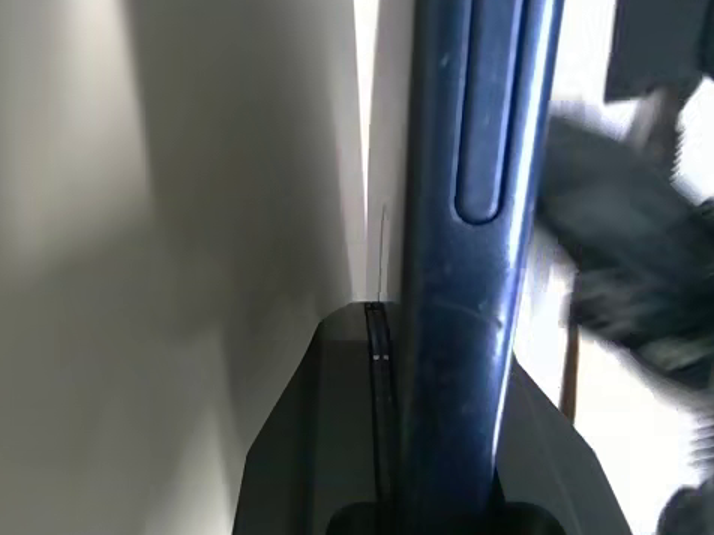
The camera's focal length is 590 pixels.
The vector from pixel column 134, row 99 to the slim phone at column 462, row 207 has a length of 50 mm.
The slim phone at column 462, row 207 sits 55 mm from the camera.
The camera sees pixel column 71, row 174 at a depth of 72 mm.
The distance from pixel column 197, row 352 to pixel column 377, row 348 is 31 mm.
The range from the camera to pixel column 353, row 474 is 60 mm.
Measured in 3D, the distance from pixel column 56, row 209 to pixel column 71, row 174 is 5 mm.
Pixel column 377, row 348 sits 75 mm from the camera.
